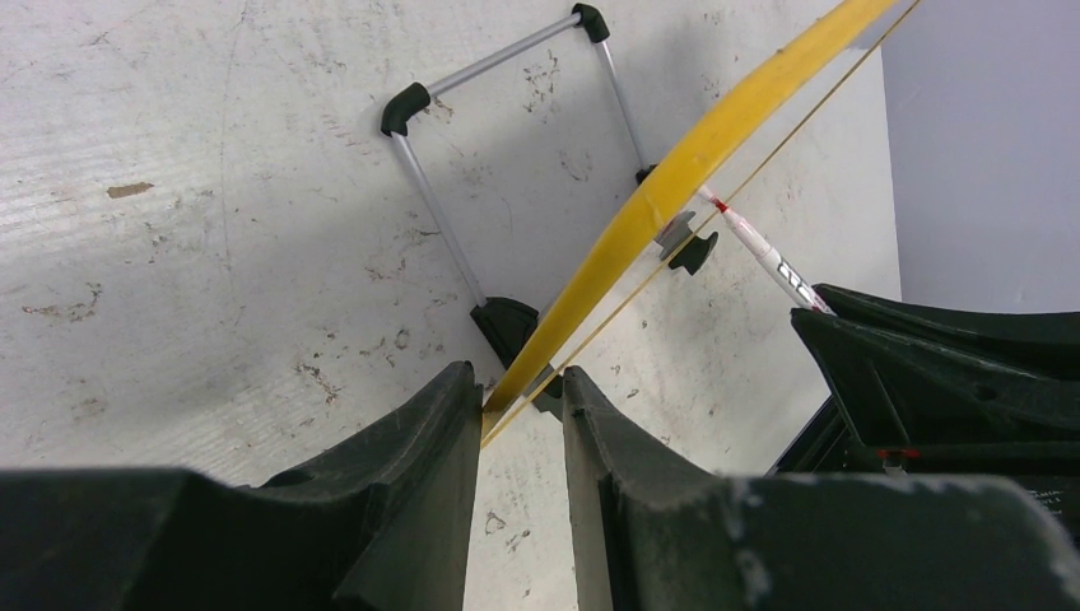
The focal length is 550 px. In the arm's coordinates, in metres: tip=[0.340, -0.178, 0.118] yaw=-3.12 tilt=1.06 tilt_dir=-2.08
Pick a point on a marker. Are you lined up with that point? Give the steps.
Marker: pixel (796, 287)
Going straight down, the gripper lands at: (355, 345)
Offset right in the image ≈ 0.177 m
Offset up in the image ≈ 0.026 m
Image right, in the arm's axes = (cos(yaw), sin(yaw)) = (cos(-3.12), sin(-3.12)) = (-1.000, -0.022)
Image up, in the arm's axes = (-sin(yaw), cos(yaw)) = (0.022, -1.000)
Move = offset right × image right + offset up × image up = 0.177 × (-1.000, -0.022) + 0.026 × (0.022, -1.000) = (-0.176, -0.030) m
Goal = tip + move = (0.340, -0.178) + (-0.176, -0.030) = (0.164, -0.208) m
Distance to move = √((-0.176)² + (-0.030)²) = 0.179 m
Lined up (within 0.02 m)? 0.179 ≥ 0.02, so no
